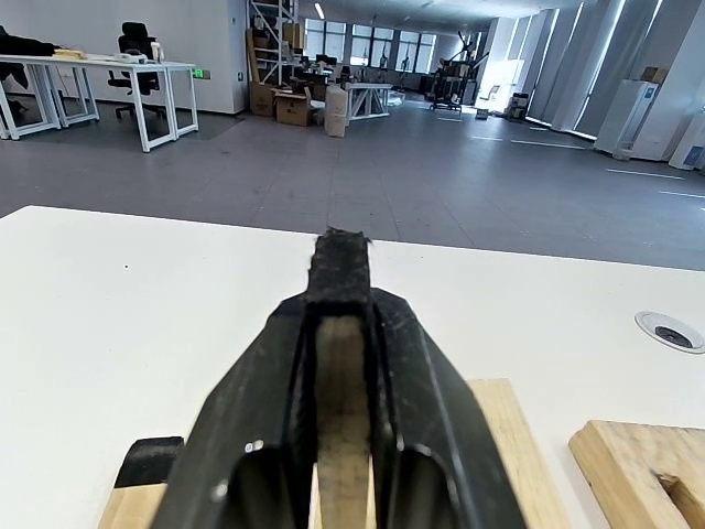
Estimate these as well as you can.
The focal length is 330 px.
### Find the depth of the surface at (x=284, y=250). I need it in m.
Maybe 0.362 metres.

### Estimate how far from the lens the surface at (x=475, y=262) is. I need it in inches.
Close to 15.4 inches.

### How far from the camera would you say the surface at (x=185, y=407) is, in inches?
Approximately 7.8 inches.

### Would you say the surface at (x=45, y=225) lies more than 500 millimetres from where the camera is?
No.

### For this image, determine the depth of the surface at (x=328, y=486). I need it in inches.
Its depth is about 3.2 inches.

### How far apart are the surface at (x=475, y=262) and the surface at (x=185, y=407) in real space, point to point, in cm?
They're about 32.5 centimetres apart.

